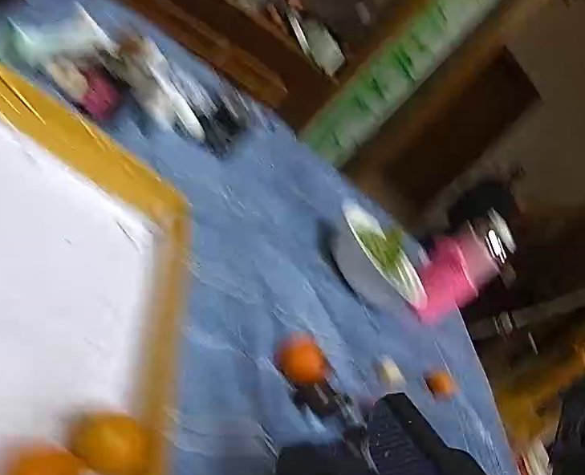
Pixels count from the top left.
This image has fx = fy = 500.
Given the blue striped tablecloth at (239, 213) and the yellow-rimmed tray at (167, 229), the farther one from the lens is the blue striped tablecloth.
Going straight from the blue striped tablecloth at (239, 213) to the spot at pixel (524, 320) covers 7.5ft.
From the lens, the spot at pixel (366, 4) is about 4.6ft away.
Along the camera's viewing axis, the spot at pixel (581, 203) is 16.4ft out.
